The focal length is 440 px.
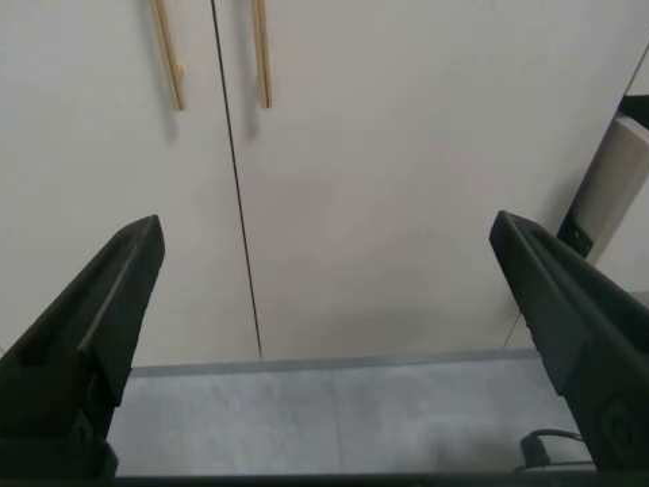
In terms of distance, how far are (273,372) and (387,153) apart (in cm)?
48.2

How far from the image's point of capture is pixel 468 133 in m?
0.44

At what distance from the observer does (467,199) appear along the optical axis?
499 mm

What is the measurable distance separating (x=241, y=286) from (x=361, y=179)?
0.21 meters

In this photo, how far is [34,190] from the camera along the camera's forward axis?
44.4 centimetres

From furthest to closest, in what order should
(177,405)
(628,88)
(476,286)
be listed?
(177,405)
(476,286)
(628,88)

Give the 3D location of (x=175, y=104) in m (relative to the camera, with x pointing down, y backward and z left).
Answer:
(-0.125, -0.390, 0.135)

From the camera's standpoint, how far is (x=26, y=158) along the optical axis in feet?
1.38

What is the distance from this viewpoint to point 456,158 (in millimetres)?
462

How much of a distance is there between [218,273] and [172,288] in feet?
0.22

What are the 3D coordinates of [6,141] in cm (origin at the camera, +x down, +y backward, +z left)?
(-9.9, -40.7, 30.9)

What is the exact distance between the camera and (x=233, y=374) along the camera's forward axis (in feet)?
2.54

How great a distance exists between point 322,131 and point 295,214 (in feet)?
0.34

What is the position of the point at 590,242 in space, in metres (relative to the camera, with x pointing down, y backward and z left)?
(-0.001, -0.571, -0.331)

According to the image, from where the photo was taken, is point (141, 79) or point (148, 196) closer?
point (141, 79)

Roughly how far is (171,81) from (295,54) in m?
0.11

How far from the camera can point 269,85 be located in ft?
1.27

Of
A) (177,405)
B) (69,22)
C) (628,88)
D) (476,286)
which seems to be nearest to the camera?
(69,22)

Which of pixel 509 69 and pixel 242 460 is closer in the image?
pixel 509 69

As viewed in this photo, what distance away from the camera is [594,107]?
0.44 meters

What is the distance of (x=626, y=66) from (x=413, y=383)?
0.55m

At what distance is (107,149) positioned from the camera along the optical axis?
1.375 ft

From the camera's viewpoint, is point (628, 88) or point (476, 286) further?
point (476, 286)
